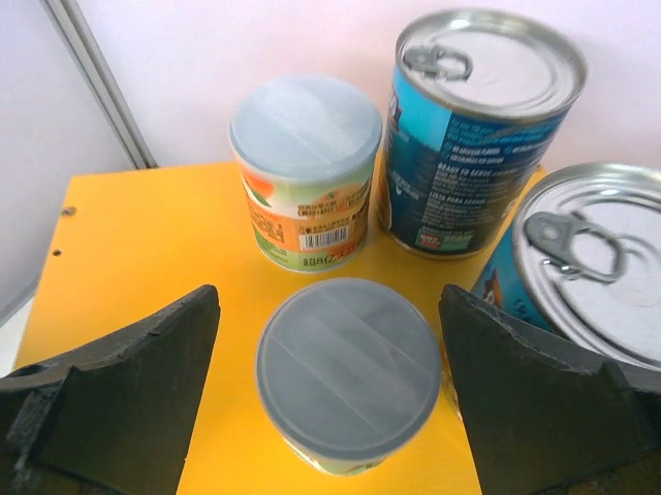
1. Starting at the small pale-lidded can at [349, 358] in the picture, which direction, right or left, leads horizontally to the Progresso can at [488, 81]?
Right.
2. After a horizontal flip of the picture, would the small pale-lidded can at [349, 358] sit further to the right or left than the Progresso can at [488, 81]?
Right.
